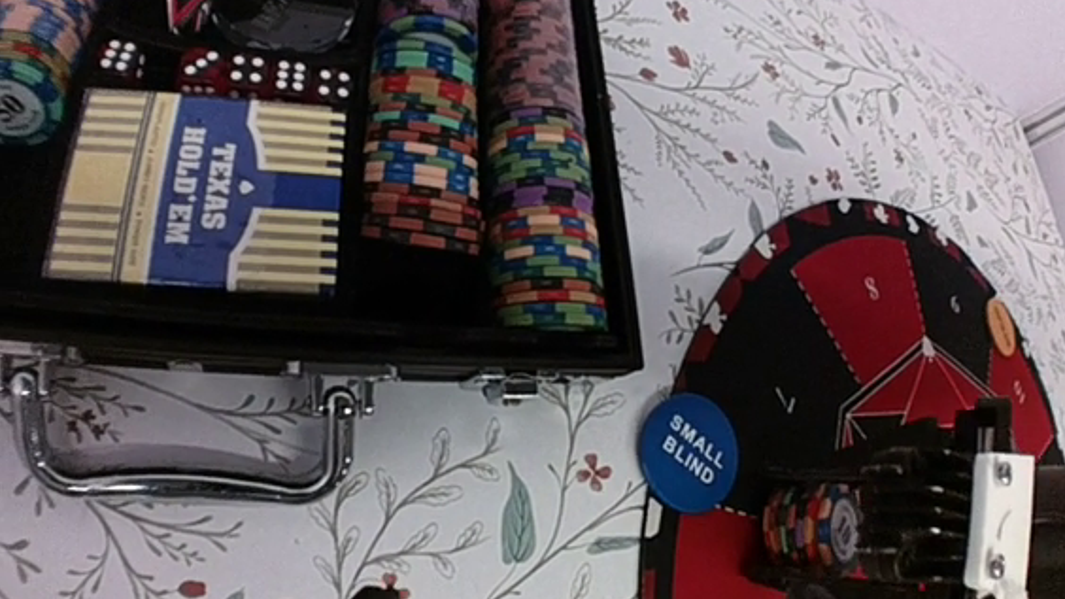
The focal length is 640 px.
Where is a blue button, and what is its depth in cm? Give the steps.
Position in the image: (686, 441)
Endpoints: (688, 393), (688, 513)
Span in pixels = 513 - 393 = 120 px
Physical span ≈ 4.9 cm
Distance from the camera = focal length · physical span / span in pixels = 640 · 4.9 / 120 = 26.1 cm
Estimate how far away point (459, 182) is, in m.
0.197
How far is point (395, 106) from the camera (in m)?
0.196
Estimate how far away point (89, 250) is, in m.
0.145
